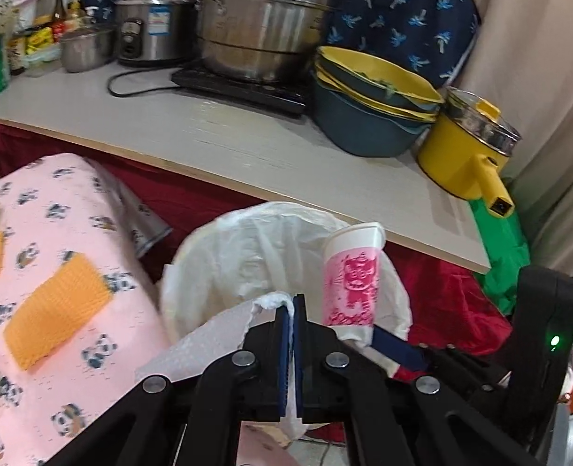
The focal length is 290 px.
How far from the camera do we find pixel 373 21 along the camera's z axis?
62.4cm

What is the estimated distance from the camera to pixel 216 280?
363 mm

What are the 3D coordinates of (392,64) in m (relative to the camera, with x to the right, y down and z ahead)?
(0.219, -0.348, 0.497)

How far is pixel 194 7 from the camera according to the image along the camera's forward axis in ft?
1.727

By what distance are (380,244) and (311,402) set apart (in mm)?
149

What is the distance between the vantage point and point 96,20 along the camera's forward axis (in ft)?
2.240

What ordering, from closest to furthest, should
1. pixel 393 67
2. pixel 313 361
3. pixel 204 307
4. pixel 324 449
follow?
pixel 313 361, pixel 204 307, pixel 393 67, pixel 324 449

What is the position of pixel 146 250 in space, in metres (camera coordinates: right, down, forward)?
(-0.312, 0.039, 0.589)

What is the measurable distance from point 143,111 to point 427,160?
1.725ft

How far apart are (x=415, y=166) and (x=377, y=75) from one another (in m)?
0.203

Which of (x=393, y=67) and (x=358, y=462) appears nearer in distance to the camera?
(x=358, y=462)

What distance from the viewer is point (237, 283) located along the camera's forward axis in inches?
16.12

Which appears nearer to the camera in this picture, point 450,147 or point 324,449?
point 450,147

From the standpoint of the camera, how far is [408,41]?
56.2cm

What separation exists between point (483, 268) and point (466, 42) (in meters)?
0.566

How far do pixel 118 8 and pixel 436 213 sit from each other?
0.854 metres

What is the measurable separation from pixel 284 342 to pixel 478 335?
0.708 meters

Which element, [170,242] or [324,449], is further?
[324,449]

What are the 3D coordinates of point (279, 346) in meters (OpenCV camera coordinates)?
(-0.002, 0.037, 0.089)

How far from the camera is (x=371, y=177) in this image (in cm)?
43.2

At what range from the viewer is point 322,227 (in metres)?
0.355

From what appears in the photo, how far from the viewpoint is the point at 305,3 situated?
372mm

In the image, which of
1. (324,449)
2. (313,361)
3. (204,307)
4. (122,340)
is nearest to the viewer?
(313,361)
